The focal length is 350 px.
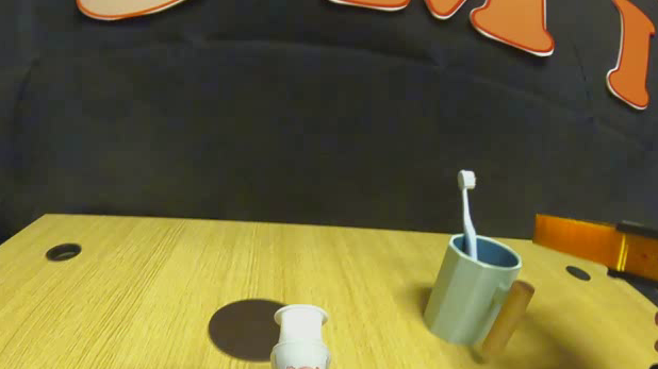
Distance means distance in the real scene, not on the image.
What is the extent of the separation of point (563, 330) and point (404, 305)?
0.247 metres

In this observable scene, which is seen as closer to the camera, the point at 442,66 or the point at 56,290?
the point at 56,290

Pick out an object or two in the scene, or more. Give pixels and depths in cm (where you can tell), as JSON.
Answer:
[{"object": "white toothpaste tube", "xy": [300, 346], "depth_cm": 14.1}, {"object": "wooden handle", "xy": [505, 319], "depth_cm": 26.2}, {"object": "dark round coaster", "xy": [245, 330], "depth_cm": 30.2}, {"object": "wooden desktop", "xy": [47, 362], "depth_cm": 19.5}, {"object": "white toothbrush", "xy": [467, 213]}, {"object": "pale blue cup", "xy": [470, 288], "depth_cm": 29.8}]

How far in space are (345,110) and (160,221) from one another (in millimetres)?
364

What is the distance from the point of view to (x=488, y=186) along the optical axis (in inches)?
22.38

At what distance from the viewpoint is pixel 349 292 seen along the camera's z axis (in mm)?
391

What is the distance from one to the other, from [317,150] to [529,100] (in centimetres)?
38.5

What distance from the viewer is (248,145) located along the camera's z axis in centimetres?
50.2

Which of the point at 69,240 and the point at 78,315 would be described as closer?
the point at 78,315

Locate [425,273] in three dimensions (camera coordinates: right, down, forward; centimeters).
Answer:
(14.0, 13.9, 45.7)

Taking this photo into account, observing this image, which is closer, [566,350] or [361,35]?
[566,350]

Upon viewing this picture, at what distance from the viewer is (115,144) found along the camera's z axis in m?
0.470

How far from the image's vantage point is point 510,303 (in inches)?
10.29

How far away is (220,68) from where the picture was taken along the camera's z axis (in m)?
0.453

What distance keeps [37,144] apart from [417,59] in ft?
2.114

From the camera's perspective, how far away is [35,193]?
1.533ft

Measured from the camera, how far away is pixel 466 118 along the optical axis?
519mm

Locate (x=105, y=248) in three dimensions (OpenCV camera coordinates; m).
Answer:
(-0.331, 0.091, 0.420)
